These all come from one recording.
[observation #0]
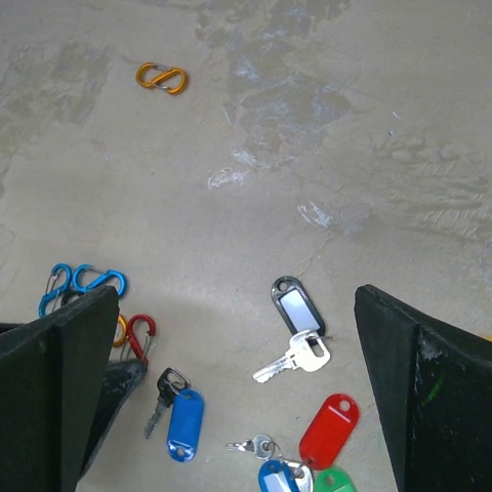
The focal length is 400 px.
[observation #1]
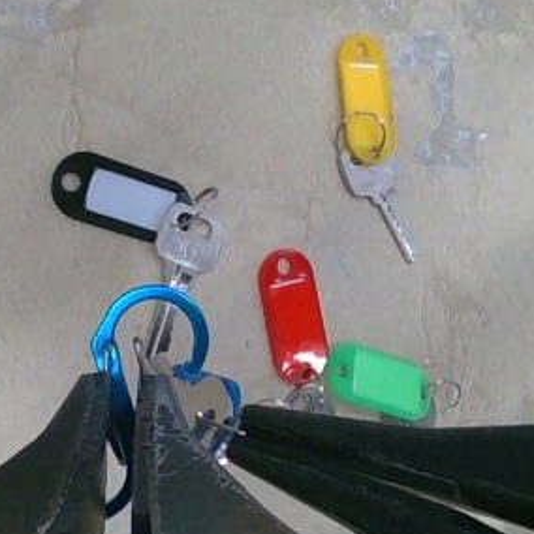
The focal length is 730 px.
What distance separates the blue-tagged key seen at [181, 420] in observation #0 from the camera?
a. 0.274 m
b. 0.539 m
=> a. 0.274 m
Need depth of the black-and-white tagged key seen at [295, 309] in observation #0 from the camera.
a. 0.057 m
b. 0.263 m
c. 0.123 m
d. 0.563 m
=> b. 0.263 m
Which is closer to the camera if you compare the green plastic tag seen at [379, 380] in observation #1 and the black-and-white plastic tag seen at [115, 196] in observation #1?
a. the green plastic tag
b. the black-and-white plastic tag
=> b. the black-and-white plastic tag
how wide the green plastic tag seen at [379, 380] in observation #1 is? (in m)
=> 0.020 m
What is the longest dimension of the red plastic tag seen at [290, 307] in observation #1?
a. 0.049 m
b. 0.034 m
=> a. 0.049 m
